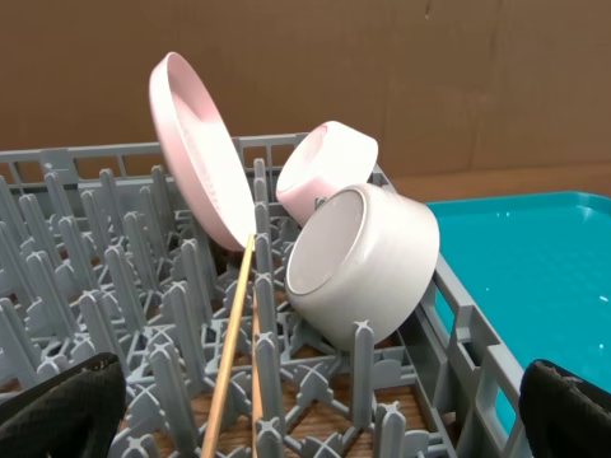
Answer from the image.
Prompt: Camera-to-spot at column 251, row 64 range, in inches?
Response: Around 21 inches

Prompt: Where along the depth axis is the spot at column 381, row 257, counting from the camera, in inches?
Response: Around 9 inches

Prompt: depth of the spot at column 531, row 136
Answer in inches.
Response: Around 24 inches

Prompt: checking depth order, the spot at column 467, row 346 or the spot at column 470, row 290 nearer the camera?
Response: The spot at column 467, row 346

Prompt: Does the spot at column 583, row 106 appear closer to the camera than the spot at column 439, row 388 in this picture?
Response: No

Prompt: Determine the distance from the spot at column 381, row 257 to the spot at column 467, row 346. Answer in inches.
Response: Around 3 inches

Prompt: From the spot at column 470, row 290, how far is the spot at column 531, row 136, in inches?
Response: Around 14 inches

